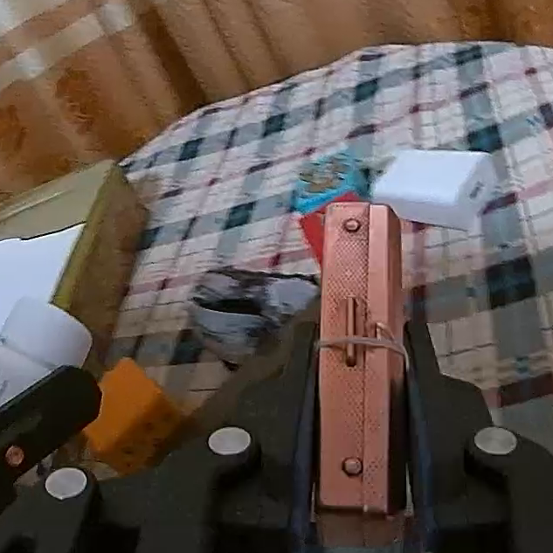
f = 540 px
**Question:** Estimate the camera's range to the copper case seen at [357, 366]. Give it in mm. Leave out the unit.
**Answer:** 101

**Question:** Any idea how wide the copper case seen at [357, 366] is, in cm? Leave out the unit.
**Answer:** 1.7

